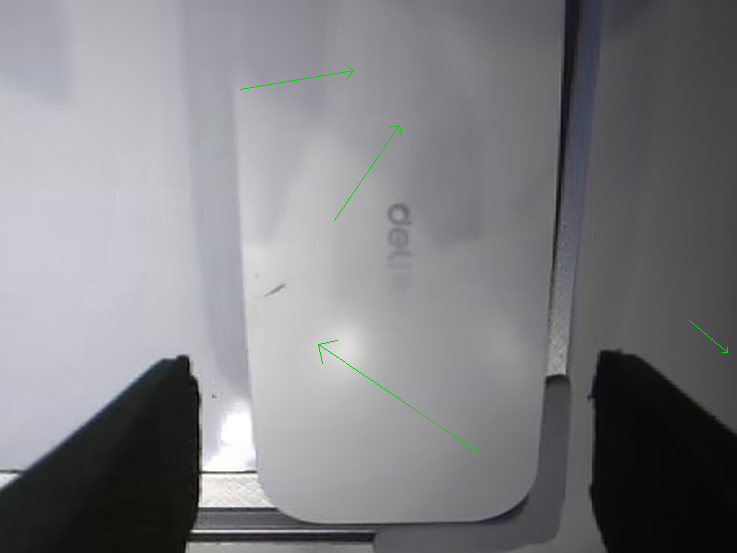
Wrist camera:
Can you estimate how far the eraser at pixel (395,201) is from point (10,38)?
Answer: 0.093m
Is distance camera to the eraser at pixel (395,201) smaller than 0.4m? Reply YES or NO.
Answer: YES
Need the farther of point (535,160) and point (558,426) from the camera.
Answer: point (558,426)
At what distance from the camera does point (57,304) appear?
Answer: 0.194m
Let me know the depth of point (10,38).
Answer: 0.174m
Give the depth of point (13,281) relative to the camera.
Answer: 0.192m
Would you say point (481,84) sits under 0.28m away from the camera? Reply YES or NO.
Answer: YES
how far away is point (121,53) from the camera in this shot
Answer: 0.175m
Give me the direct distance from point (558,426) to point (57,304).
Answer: 0.123m
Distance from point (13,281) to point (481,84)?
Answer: 0.119m
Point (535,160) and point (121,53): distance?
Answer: 0.093m
